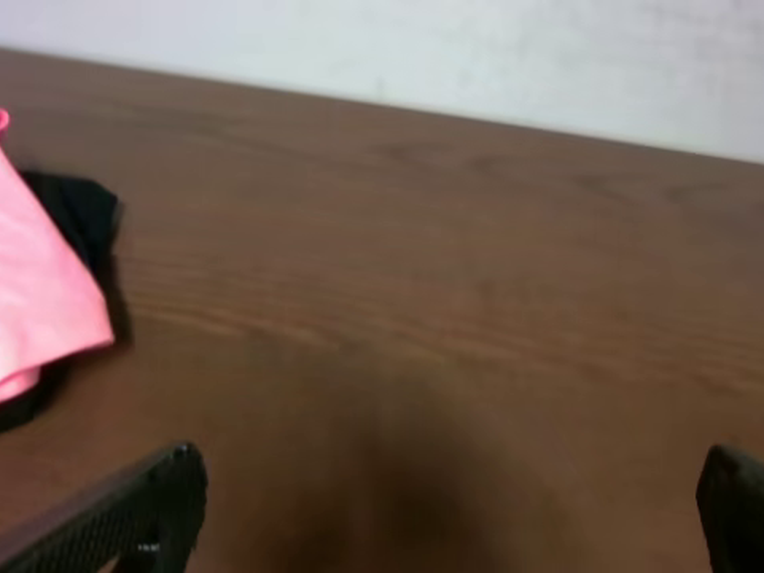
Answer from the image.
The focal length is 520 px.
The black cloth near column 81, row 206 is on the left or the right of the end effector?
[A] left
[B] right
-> [A]
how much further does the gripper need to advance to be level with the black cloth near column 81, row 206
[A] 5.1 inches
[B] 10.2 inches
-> [B]
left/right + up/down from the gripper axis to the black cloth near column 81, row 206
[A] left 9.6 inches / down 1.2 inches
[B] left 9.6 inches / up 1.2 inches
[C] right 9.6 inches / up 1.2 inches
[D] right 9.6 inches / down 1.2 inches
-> [A]
